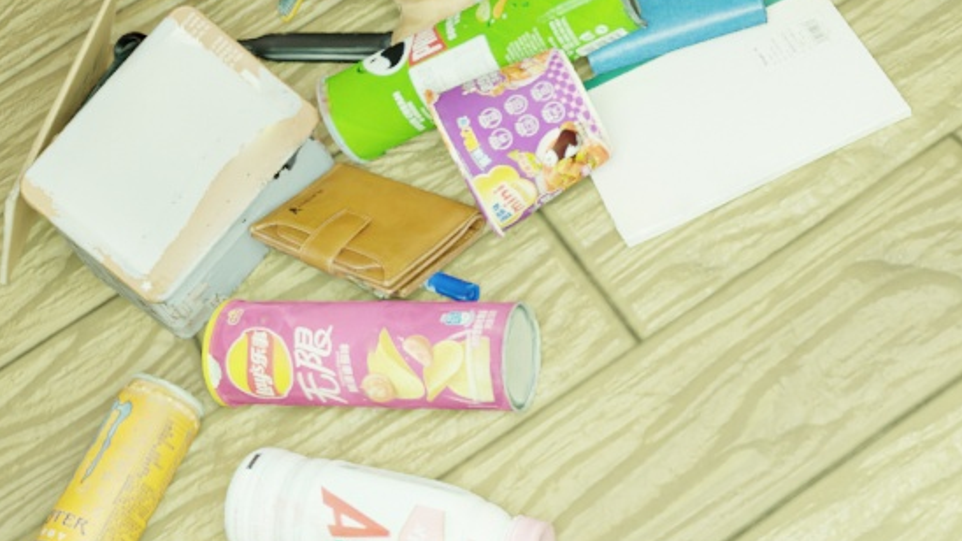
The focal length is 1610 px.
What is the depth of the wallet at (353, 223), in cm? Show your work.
Edges: (252, 233), (483, 223)
Real size parallel to the image plane ≈ 16.0 cm
Apparent size = √((483 - 252)² + (233 - 223)²) = 231 px
Depth = focal length × real size / apparent size = 1610 × 16.0 / 231 = 111.5 cm
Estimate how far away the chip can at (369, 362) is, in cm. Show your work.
Edges: (201, 350), (540, 358)
Real size parallel to the image plane ≈ 21.8 cm
Apparent size = √((540 - 201)² + (358 - 350)²) = 339 px
Depth = focal length × real size / apparent size = 1610 × 21.8 / 339 = 103.5 cm
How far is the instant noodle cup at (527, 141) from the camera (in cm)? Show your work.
Edges: (431, 89), (503, 233)
Real size parallel to the image plane ≈ 10.9 cm
Apparent size = √((503 - 431)² + (233 - 89)²) = 161 px
Depth = focal length × real size / apparent size = 1610 × 10.9 / 161 = 109.0 cm
